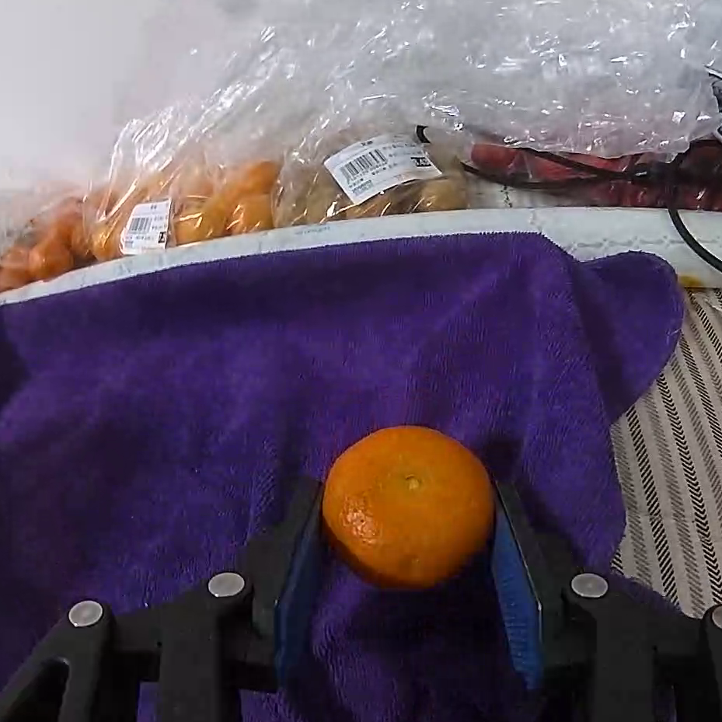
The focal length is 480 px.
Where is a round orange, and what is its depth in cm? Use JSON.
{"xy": [408, 498], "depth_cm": 10.2}
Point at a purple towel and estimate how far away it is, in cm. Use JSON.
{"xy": [145, 421], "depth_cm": 18.3}
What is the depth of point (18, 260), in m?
0.278
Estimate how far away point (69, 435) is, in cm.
18.6
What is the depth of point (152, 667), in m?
0.061
